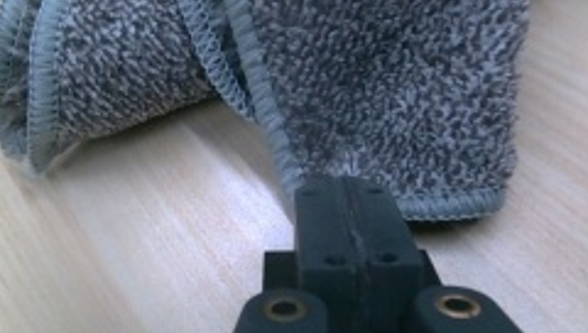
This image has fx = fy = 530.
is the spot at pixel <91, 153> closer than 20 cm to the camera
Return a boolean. true
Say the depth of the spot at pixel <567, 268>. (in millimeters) 106 mm
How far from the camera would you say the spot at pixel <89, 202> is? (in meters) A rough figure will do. 0.13 m
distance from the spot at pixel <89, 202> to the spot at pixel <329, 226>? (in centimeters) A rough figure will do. 7 cm
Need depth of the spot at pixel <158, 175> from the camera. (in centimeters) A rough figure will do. 13 cm
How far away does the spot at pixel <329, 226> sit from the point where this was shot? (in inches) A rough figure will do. 3 in
